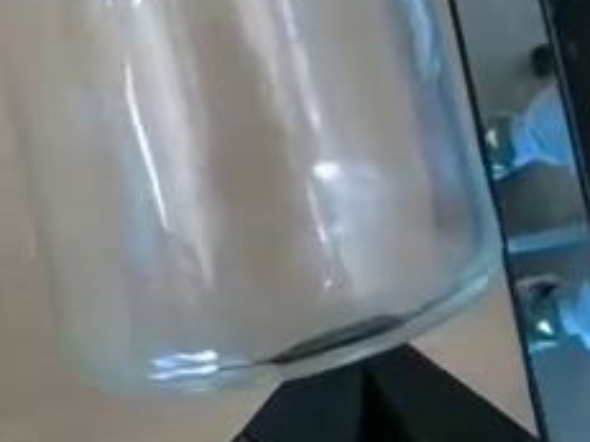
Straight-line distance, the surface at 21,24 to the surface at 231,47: 4 cm.
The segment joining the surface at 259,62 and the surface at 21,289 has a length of 5 cm.
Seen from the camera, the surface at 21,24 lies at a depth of 13 cm.
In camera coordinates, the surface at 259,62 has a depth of 11 cm.
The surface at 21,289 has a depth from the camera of 13 cm.
